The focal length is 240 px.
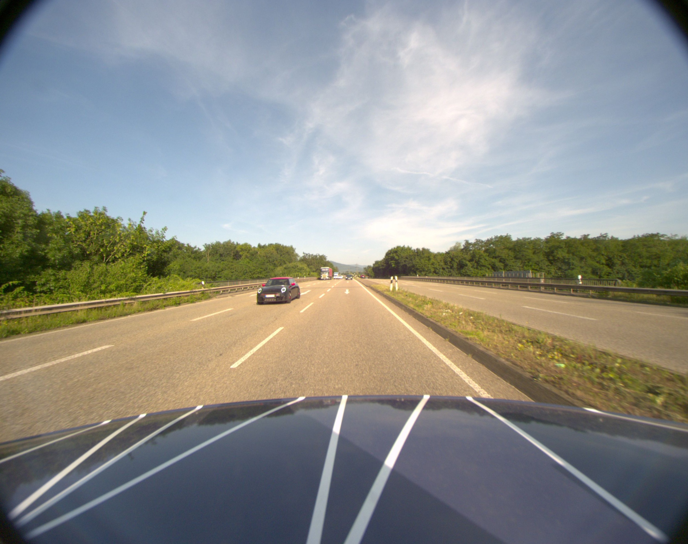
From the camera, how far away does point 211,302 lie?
16.0 metres

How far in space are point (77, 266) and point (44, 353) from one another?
738 centimetres

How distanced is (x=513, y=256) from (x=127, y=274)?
85150 millimetres

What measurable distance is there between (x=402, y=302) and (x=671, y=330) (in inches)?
306

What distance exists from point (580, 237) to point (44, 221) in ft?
322

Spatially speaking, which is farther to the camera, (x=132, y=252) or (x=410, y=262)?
(x=410, y=262)

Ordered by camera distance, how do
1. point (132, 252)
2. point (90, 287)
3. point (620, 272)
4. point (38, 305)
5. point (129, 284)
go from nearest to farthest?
point (38, 305) → point (90, 287) → point (129, 284) → point (132, 252) → point (620, 272)

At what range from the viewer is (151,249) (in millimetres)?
17569

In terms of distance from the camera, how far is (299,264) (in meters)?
79.3

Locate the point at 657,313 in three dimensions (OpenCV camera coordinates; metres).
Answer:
(12.62, 1.57, 9.77)

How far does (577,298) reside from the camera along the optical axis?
15.2 m

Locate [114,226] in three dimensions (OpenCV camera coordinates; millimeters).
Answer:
(-13959, -2908, 14608)

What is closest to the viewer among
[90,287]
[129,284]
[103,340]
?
[103,340]

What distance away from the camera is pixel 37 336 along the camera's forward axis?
7278 mm

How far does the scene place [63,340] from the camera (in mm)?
7021

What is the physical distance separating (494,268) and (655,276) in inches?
2722

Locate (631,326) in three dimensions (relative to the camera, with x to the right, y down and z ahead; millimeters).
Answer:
(8325, 1507, 7043)

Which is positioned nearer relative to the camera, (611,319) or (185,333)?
(185,333)

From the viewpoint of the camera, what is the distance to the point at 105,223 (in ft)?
46.1

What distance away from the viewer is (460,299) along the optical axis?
13.7 m

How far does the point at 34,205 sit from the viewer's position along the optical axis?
10754 mm

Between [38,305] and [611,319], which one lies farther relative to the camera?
[38,305]

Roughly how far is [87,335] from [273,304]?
295 inches
